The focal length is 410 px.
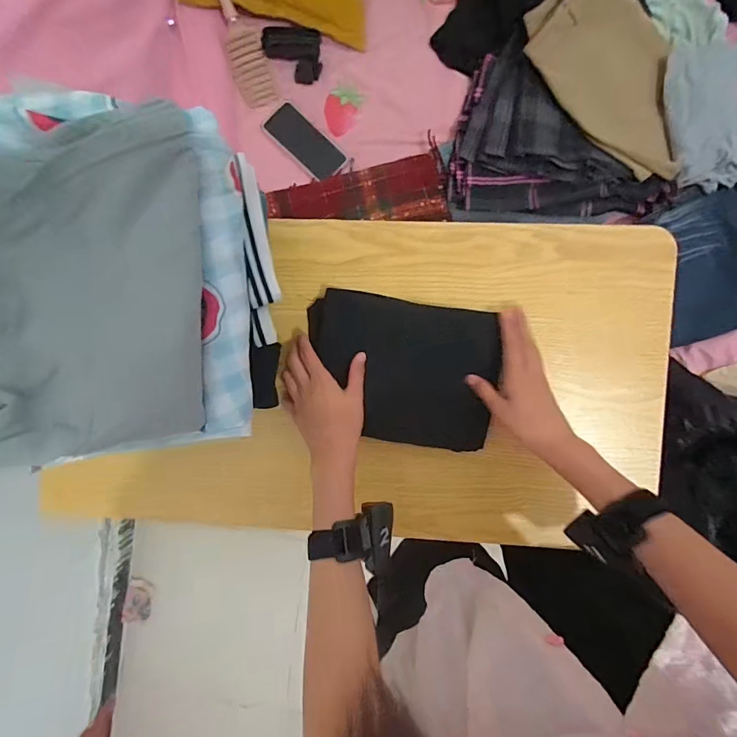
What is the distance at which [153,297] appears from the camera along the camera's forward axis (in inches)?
12.56

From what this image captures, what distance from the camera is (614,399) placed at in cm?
51.2

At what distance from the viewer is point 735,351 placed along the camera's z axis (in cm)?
78.2

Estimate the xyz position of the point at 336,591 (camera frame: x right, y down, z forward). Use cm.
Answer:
(-2.9, 20.1, 37.3)

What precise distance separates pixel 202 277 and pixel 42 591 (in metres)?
1.135

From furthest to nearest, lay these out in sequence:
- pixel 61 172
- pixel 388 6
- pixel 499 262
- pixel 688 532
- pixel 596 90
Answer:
pixel 388 6 → pixel 596 90 → pixel 499 262 → pixel 688 532 → pixel 61 172

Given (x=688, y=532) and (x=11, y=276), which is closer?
(x=11, y=276)

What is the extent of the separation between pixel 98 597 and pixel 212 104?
1419 millimetres

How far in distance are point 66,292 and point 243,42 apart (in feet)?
2.365

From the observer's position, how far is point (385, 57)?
782 mm

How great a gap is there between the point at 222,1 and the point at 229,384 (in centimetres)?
76.6

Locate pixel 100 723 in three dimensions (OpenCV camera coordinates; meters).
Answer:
(-0.886, 1.176, 1.369)

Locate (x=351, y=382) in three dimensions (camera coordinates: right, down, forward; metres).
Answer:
(-0.020, 0.016, 0.474)

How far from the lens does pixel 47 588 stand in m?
1.027

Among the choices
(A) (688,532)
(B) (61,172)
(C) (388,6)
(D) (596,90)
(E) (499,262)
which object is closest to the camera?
(B) (61,172)

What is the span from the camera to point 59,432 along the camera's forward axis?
30.0 centimetres

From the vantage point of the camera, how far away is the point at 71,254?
0.298 metres

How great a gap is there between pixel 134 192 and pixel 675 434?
834 millimetres

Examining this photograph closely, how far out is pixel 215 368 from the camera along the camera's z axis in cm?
34.5

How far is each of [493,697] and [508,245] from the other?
0.468m

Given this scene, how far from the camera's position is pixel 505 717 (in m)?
0.347

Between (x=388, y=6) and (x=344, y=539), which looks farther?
(x=388, y=6)

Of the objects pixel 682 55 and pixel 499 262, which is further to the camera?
pixel 682 55
